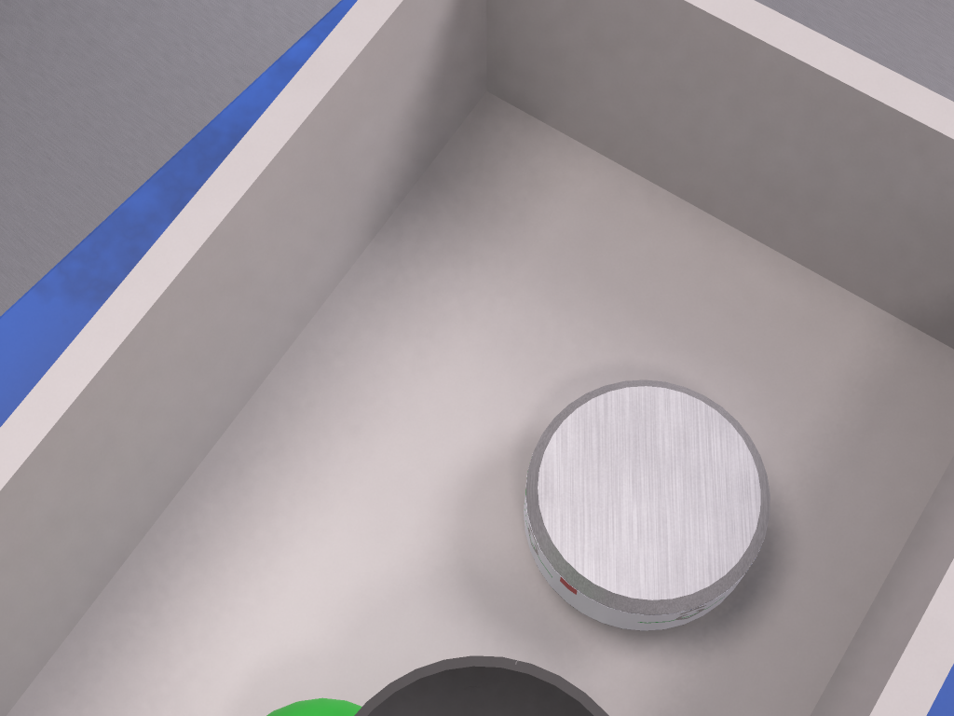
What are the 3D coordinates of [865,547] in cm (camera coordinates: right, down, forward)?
(14.2, 6.9, 50.3)

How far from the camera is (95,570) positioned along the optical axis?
48.3 centimetres

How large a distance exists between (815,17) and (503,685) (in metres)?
1.389

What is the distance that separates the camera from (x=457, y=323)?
21.22 inches

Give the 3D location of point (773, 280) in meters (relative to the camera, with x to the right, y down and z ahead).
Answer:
(0.117, -0.031, 0.545)

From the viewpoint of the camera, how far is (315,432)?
522 millimetres

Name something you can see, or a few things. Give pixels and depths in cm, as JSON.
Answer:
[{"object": "can", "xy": [645, 504], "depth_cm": 47.4}]

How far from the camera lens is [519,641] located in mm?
491

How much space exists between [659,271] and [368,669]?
0.628ft

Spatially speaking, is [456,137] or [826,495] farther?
[456,137]

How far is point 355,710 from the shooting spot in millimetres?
435

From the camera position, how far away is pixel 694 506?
0.473 meters

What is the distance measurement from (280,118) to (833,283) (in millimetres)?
234

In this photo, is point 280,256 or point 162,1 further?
point 162,1

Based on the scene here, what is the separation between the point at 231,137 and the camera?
0.576 metres

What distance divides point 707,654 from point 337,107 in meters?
0.230

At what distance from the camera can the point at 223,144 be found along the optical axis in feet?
1.886
